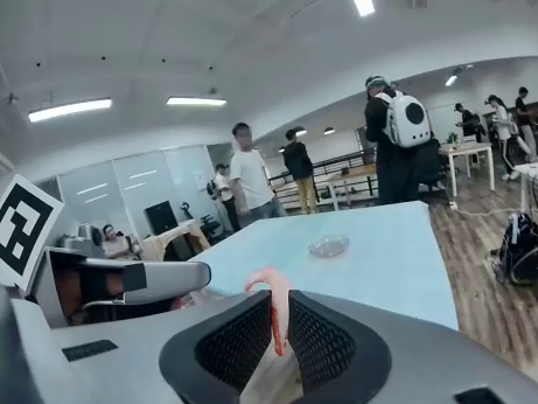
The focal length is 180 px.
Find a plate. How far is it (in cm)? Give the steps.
Location: (327, 245)
Endpoints: (308, 246), (348, 246)
Apparent size = 348 − 308 = 40 px
True size ≈ 15.9 cm
Distance from the camera = focal length × true size / apparent size = 180 × 15.9 / 40 = 71.5 cm
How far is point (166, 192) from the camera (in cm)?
311.6
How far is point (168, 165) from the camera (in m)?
3.19
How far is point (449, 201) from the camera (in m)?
2.11
